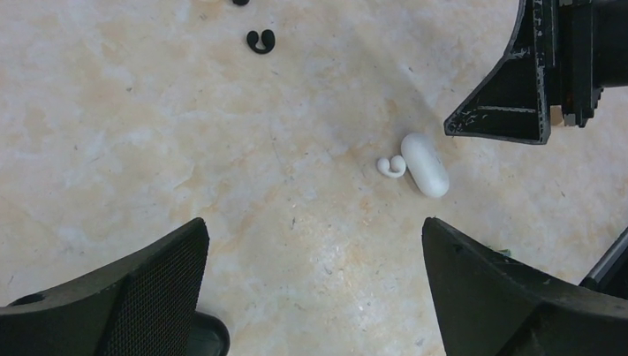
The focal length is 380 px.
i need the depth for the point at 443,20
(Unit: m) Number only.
0.463

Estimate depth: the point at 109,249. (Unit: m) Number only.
0.282

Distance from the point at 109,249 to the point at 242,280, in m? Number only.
0.101

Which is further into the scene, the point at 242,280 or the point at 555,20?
point at 242,280

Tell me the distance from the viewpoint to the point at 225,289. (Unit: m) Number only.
0.301

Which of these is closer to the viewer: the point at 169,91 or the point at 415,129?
point at 169,91

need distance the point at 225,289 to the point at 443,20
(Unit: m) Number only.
0.396

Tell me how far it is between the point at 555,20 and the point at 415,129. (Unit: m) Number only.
0.186

